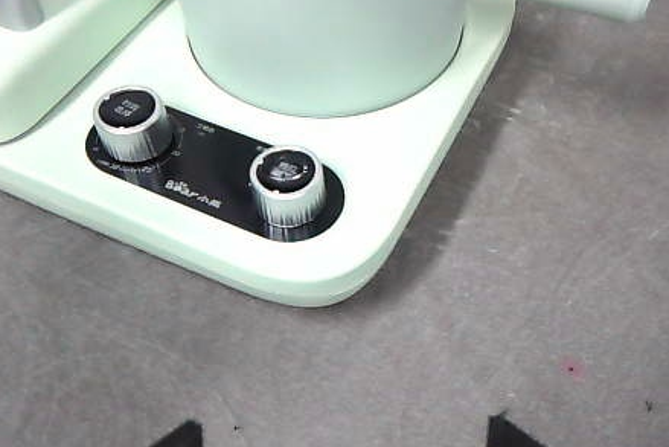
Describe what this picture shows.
A pale green kitchen appliance with two silver-and-black knobs on a black control panel sits on a mottled grey surface, with a rounded pale green vessel on its base.
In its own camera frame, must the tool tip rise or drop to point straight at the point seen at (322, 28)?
Up
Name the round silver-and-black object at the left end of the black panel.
A control knob.
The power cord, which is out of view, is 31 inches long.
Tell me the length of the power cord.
The power cord is 31 inches long.
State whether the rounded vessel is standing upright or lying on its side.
The vessel is standing upright.
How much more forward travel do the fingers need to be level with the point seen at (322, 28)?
0.220 meters
